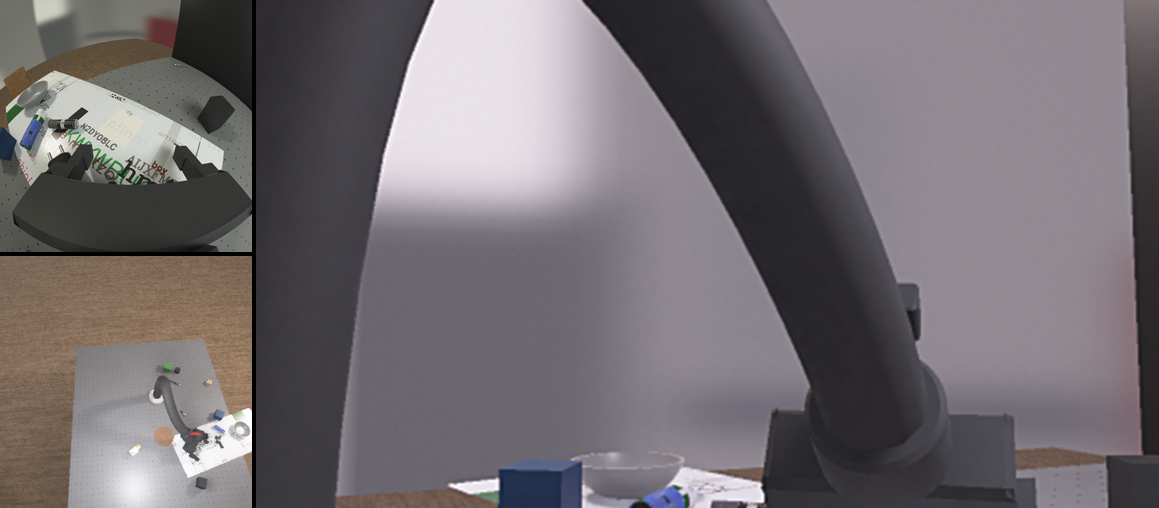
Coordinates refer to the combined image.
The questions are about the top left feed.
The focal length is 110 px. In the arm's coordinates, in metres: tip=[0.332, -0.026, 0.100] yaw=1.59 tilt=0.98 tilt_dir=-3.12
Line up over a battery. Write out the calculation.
Battery: pixel (63, 124)
Going straight down, the gripper lands at: (134, 156)
Error right in the image ≈ -0.098 m
Error up in the image ≈ 0.036 m
Image right, in the arm's axes = (cos(yaw), sin(yaw)) = (cos(1.59), sin(1.59)) = (-0.019, 1.000)
Image up, in the arm's axes = (-sin(yaw), cos(yaw)) = (-1.000, -0.019)
Move = error right × image right + error up × image up = -0.098 × (-0.019, 1.000) + 0.036 × (-1.000, -0.019) = (-0.034, -0.099) m
Goal = tip + move = (0.332, -0.026) + (-0.034, -0.099) = (0.298, -0.125) m
Length of the move = √((-0.034)² + (-0.099)²) = 0.105 m
Already lined up (within 0.02 m)? 0.105 ≥ 0.02, so no
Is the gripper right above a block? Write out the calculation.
Block: pixel (215, 113)
Going straight down, the gripper lands at: (134, 156)
Error right in the image ≈ 0.123 m
Error up in the image ≈ 0.046 m
Image right, in the arm's axes = (cos(yaw), sin(yaw)) = (cos(1.59), sin(1.59)) = (-0.019, 1.000)
Image up, in the arm's axes = (-sin(yaw), cos(yaw)) = (-1.000, -0.019)
Move = error right × image right + error up × image up = 0.123 × (-0.019, 1.000) + 0.046 × (-1.000, -0.019) = (-0.048, 0.122) m
Goal = tip + move = (0.332, -0.026) + (-0.048, 0.122) = (0.284, 0.096) m
Length of the move = √((-0.048)² + 0.122²) = 0.131 m
Lined up (within 0.02 m)? 0.131 ≥ 0.02, so no
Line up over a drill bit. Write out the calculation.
Drill bit: pixel (181, 65)
Going straight down, the gripper lands at: (134, 156)
Error right in the image ≈ 0.176 m
Error up in the image ≈ 0.312 m
Image right, in the arm's axes = (cos(yaw), sin(yaw)) = (cos(1.59), sin(1.59)) = (-0.019, 1.000)
Image up, in the arm's axes = (-sin(yaw), cos(yaw)) = (-1.000, -0.019)
Move = error right × image right + error up × image up = 0.176 × (-0.019, 1.000) + 0.312 × (-1.000, -0.019) = (-0.315, 0.170) m
Goal = tip + move = (0.332, -0.026) + (-0.315, 0.170) = (0.017, 0.144) m
Length of the move = √((-0.315)² + 0.170²) = 0.358 m
Already lined up (within 0.02 m)? 0.358 ≥ 0.02, so no
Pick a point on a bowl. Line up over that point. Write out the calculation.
Bowl: pixel (32, 94)
Going straight down, the gripper lands at: (134, 156)
Error right in the image ≈ -0.248 m
Error up in the image ≈ 0.130 m
Image right, in the arm's axes = (cos(yaw), sin(yaw)) = (cos(1.59), sin(1.59)) = (-0.019, 1.000)
Image up, in the arm's axes = (-sin(yaw), cos(yaw)) = (-1.000, -0.019)
Move = error right × image right + error up × image up = -0.248 × (-0.019, 1.000) + 0.130 × (-1.000, -0.019) = (-0.125, -0.250) m
Goal = tip + move = (0.332, -0.026) + (-0.125, -0.250) = (0.207, -0.276) m
Length of the move = √((-0.125)² + (-0.250)²) = 0.280 m
Already lined up (within 0.02 m)? 0.280 ≥ 0.02, so no
